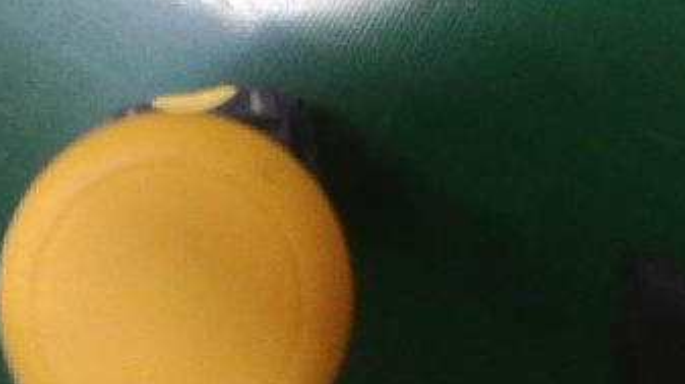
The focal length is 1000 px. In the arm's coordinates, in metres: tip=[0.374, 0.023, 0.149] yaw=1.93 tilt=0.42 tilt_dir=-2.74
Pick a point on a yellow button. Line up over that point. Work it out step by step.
Yellow button: at (173, 283)
Spot straight below the gripper: (303, 346)
Gap right in the picture ≈ -0.012 m
Gap up in the picture ≈ 0.011 m
Picture right, in the arm's axes = (cos(yaw), sin(yaw)) = (cos(1.93), sin(1.93)) = (-0.352, 0.936)
Picture up, in the arm's axes = (-sin(yaw), cos(yaw)) = (-0.936, -0.352)
Move = gap right * picture right + gap up * picture up = -0.012 * (-0.352, 0.936) + 0.011 * (-0.936, -0.352) = (-0.006, -0.015) m
Target = tip + move = (0.374, 0.023) + (-0.006, -0.015) = (0.368, 0.008) m
Distance to move = sqrt((-0.006)^2 + (-0.015)^2) = 0.016 m
Already lined up (within 0.02 m)? 0.016 < 0.02, so yes
